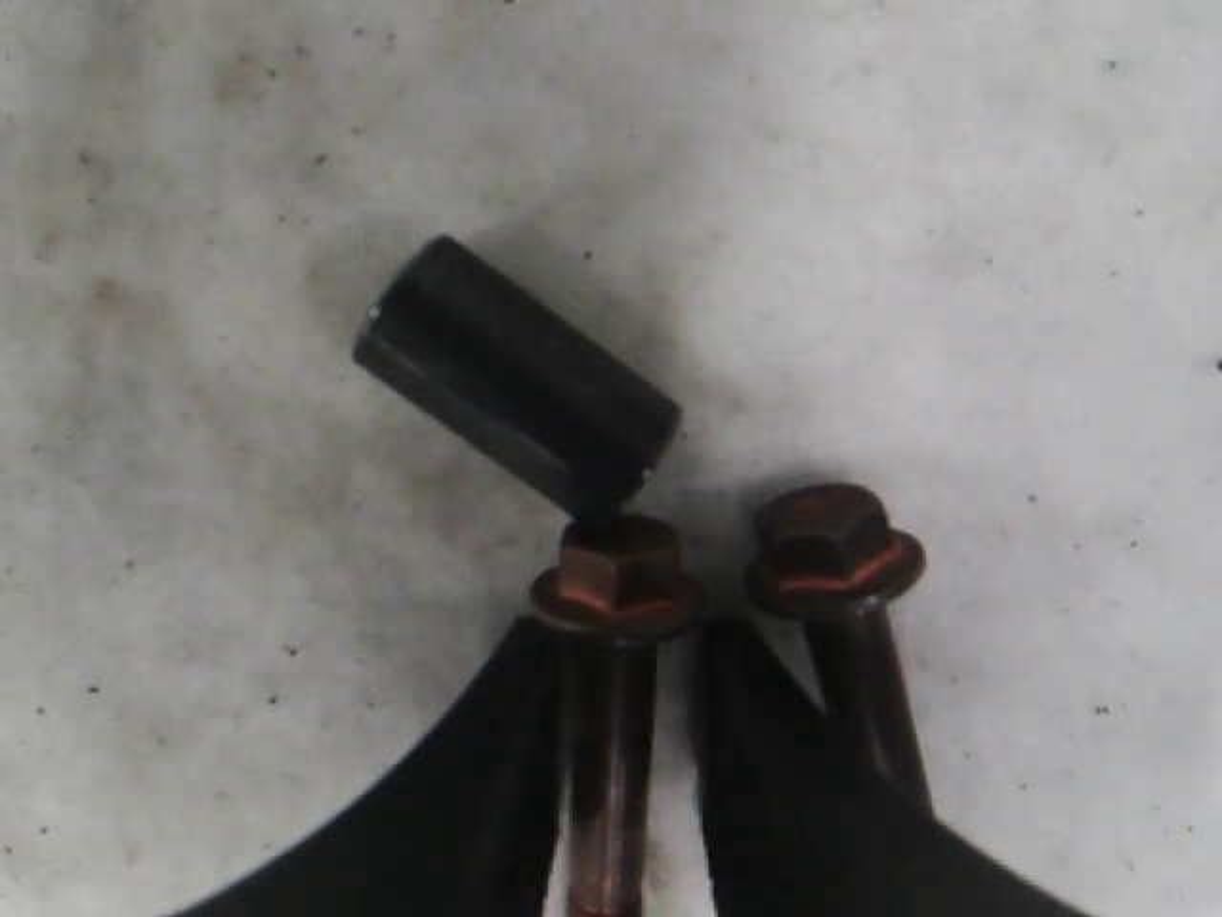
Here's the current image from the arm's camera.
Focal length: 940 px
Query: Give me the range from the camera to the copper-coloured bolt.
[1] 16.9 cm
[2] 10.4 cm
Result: 2
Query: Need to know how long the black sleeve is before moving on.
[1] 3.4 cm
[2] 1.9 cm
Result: 1
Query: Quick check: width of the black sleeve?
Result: 1.7 cm
